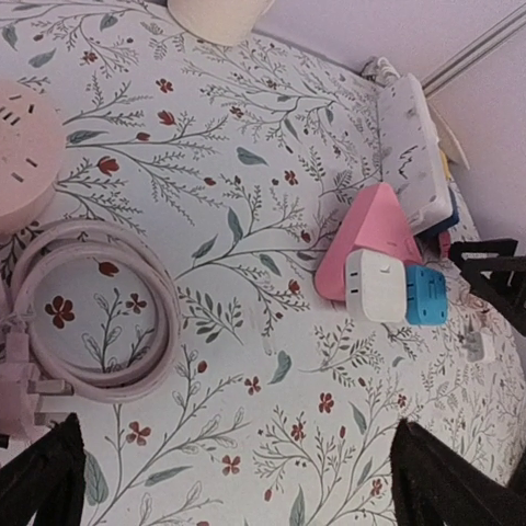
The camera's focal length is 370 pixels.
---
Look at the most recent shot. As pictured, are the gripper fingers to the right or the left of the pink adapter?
Left.
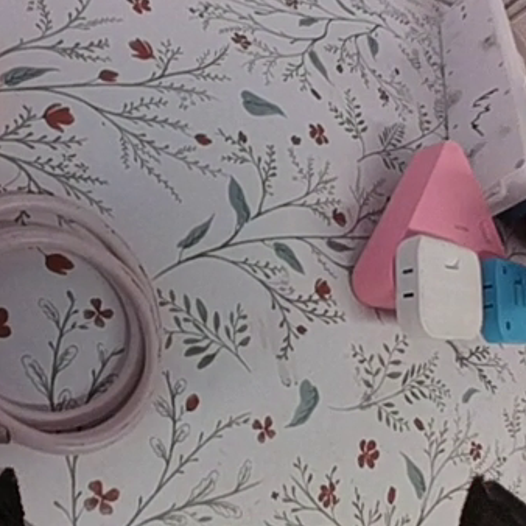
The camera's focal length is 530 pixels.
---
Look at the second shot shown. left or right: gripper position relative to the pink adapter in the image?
Left.
